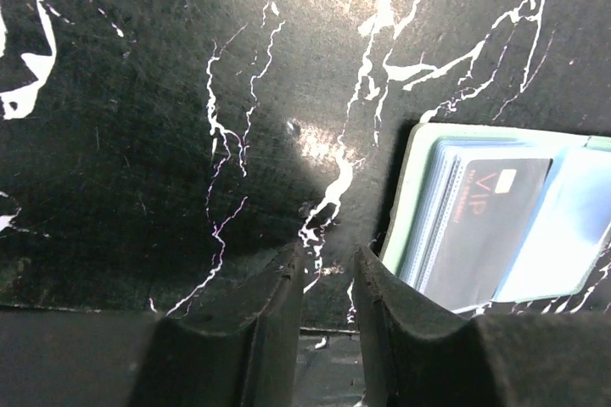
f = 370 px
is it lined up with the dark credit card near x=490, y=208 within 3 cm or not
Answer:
no
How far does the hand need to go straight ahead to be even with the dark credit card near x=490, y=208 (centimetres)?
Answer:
2.2
